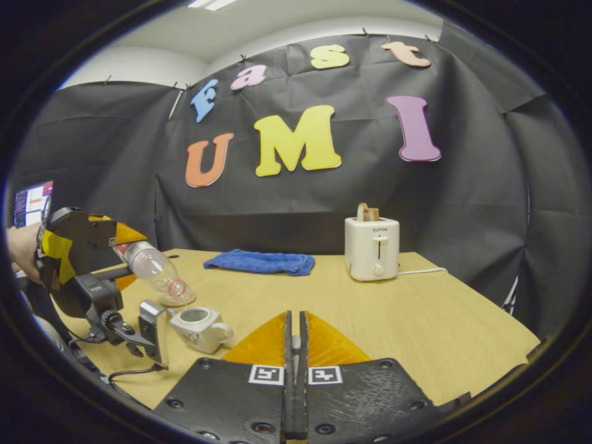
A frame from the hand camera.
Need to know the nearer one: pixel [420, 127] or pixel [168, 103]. pixel [420, 127]
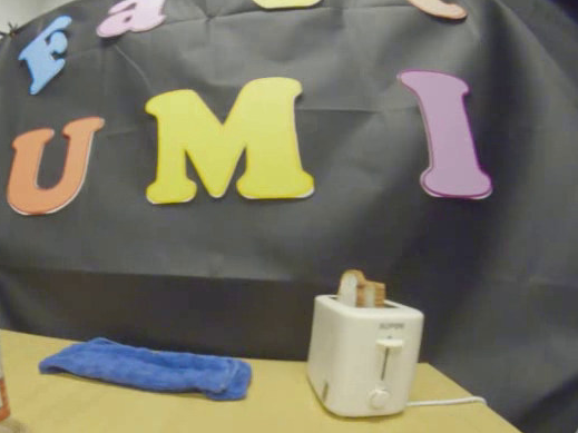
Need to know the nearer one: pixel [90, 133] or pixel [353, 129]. pixel [353, 129]
